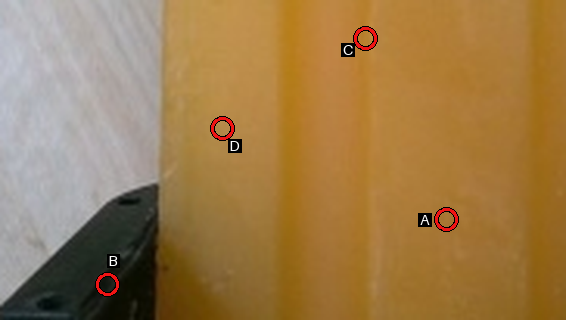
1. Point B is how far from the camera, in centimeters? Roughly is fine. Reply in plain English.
Maybe 7 cm.
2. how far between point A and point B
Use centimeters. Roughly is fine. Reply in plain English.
Just about 4 cm.
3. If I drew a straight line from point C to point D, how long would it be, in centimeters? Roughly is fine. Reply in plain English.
About 2 cm.
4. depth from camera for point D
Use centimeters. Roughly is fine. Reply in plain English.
Maybe 8 cm.
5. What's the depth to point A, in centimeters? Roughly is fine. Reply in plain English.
Depth: 8 cm.
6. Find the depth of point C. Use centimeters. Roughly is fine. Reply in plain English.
I'd say 8 cm.
